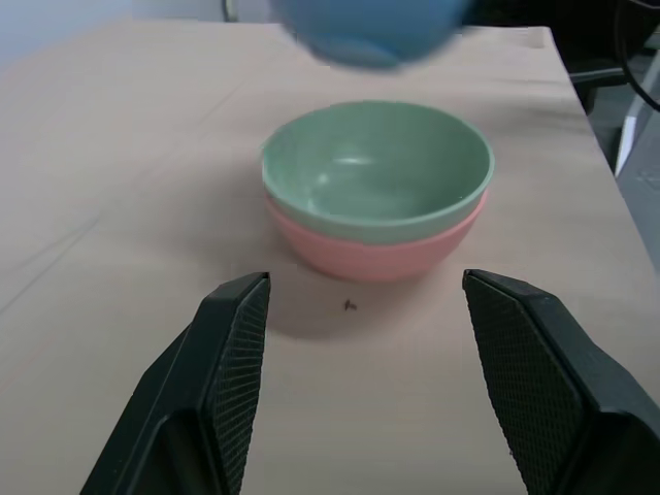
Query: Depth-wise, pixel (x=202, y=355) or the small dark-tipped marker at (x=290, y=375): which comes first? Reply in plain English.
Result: I can't spot any small dark-tipped marker.
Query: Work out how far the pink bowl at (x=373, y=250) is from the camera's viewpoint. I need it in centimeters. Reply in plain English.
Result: The distance from the camera to the pink bowl at (x=373, y=250) is 20.9 centimetres.
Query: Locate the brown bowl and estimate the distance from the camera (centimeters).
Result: The camera can't see the brown bowl from here.
